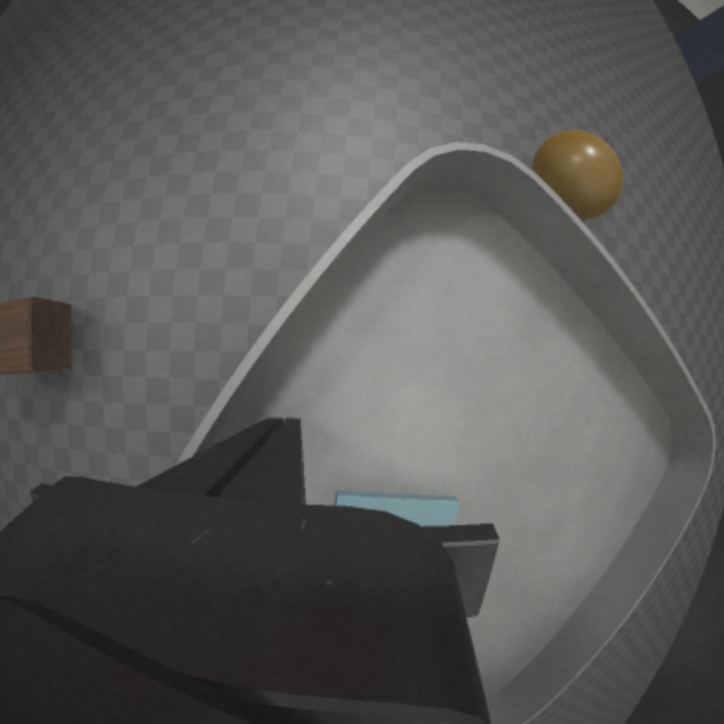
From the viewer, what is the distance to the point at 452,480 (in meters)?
0.14

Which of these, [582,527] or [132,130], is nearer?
[132,130]

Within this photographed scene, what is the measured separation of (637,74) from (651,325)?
9.30 inches

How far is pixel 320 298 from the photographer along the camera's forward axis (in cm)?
13.4

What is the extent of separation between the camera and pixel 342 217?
5.41 inches

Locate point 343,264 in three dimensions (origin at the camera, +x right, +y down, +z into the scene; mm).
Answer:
(-7, -37, 135)

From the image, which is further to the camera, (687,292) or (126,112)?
(687,292)

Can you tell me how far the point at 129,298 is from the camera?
12.5 centimetres

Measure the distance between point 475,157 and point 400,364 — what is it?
0.271 feet

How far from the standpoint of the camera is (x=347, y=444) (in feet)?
0.45

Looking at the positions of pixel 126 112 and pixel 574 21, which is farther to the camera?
pixel 574 21

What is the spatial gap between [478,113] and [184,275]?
0.503 feet

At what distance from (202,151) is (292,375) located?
0.10m

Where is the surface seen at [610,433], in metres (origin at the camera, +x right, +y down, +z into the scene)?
(0.128, 0.035, 0.156)

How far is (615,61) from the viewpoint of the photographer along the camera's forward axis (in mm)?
163

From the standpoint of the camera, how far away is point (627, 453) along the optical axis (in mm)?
159

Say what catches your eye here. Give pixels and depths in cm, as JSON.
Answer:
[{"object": "block", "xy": [28, 336], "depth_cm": 9.2}, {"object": "ball", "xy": [580, 171], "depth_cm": 11.4}, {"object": "tray", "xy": [492, 403], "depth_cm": 14.5}]

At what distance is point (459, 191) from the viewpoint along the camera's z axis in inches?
5.56
